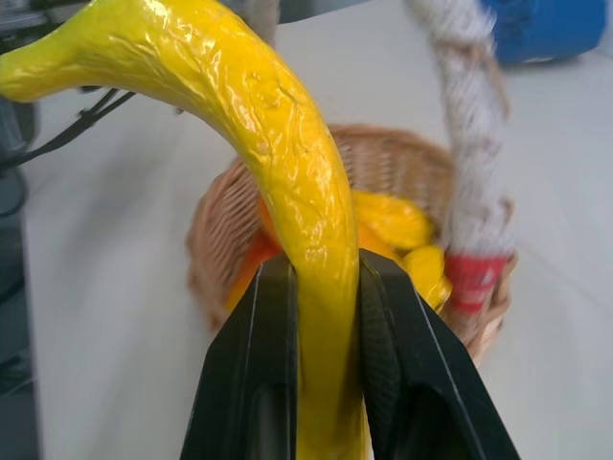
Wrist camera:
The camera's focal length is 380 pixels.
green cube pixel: not in this picture
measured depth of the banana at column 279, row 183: 84 millimeters
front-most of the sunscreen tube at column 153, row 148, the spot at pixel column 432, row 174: can't see any sunscreen tube
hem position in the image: not in the image
